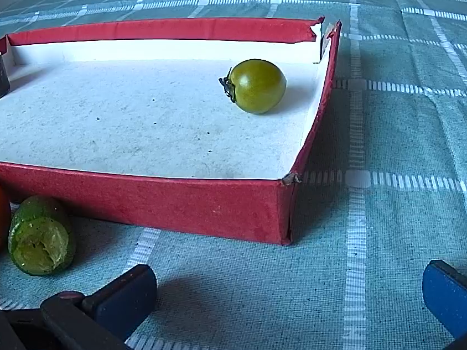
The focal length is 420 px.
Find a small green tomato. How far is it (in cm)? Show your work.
Position in the image: (253, 84)
Endpoints: (237, 64), (274, 107)
Apparent span = sqrt((274 - 237)^2 + (107 - 64)^2) = 57 px
Physical span: about 3.3 cm
Depth = focal length * physical span / apparent span = 420 * 3.3 / 57 = 24.3 cm
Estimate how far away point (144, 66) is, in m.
0.307
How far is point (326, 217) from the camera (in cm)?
18.2
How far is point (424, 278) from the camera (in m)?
0.139
